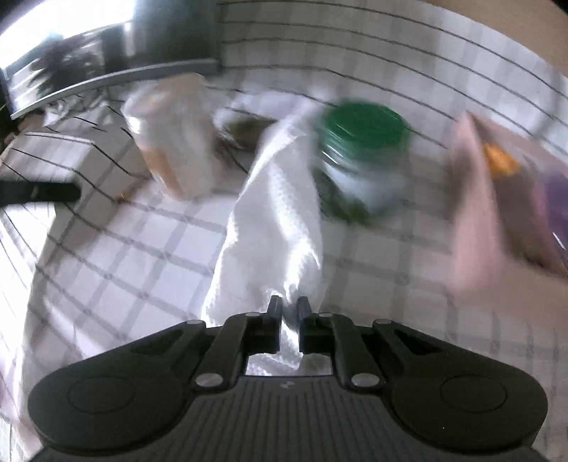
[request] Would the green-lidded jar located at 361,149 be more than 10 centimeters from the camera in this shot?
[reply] Yes.
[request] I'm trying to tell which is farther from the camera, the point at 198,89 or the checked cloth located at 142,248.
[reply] checked cloth located at 142,248
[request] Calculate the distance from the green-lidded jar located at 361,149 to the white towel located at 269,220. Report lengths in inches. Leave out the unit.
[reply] 2.6
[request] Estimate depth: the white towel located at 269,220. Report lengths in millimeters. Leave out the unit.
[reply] 139
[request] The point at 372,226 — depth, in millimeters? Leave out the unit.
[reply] 213
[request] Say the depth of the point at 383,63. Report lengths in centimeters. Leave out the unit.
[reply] 23.2
